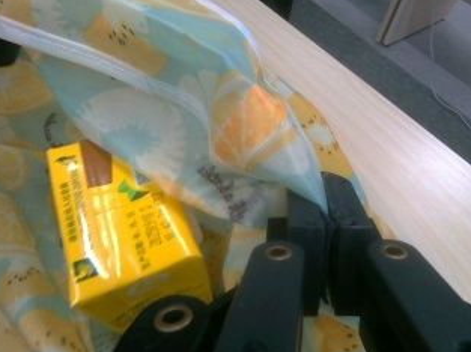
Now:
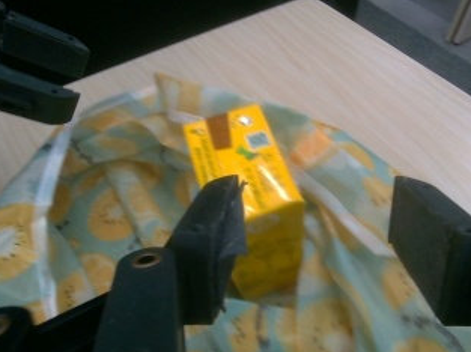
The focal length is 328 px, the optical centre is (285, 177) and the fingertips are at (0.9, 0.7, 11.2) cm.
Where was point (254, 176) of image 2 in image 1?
[138, 223]
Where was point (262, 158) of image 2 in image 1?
[150, 197]
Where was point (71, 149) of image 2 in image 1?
out of view
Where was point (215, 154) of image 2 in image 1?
[89, 191]
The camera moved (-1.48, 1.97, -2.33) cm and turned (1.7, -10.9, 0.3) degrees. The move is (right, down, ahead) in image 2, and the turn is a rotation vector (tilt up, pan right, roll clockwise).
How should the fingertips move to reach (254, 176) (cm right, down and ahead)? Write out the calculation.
Same point in image 1: (138, 223)
Lens distortion: small
With the camera's turn undone = (138, 223) rotated by (-1.7, 10.9, -0.3) degrees = (208, 230)
Shift in y = 230 − 176 = 54 px
Pixels from centre = 230 − 177 = 53 px
Depth = (focal length × move down − pixels from centre × move ahead) / shift = (328 × 1.97 − 53 × (-2.33)) / 54 = (646.16 − (-123.49)) / 54 = 769.65 / 54 = 14.3 cm
Right of the camera = (x − centre x) × depth / focal length = (254 − 285) × 14.3 / 328 = -1.4 cm
Down from the camera = (y − centre y) × depth / focal length = (176 − 177) × 14.3 / 328 = 0.0 cm
From the fingertips = (right, down, depth) − fingertips = (-1.4, 0.0, 14.3) − (0.9, 0.7, 11.2) = (-2.3, -0.7, 3.1) cm
Between the fingers? no
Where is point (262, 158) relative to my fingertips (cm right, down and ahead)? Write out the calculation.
Same point in image 1: (150, 197)
Lens distortion: small
With the camera's turn undone = (150, 197) rotated by (-1.7, 10.9, -0.3) degrees = (218, 206)
Shift in y = 206 − 158 = 48 px
Pixels from centre = 206 − 177 = 29 px
Depth = (focal length × move down − pixels from centre × move ahead) / shift = (328 × 1.97 − 29 × (-2.33)) / 48 = (646.16 − (-67.57)) / 48 = 713.73 / 48 = 14.9 cm
Right of the camera = (x − centre x) × depth / focal length = (262 − 285) × 14.9 / 328 = -1.0 cm
Down from the camera = (y − centre y) × depth / focal length = (158 − 177) × 14.9 / 328 = -0.9 cm
From the fingertips = (right, down, depth) − fingertips = (-1.0, -0.9, 14.9) − (0.9, 0.7, 11.2) = (-1.9, -1.6, 3.7) cm
Between the fingers? no
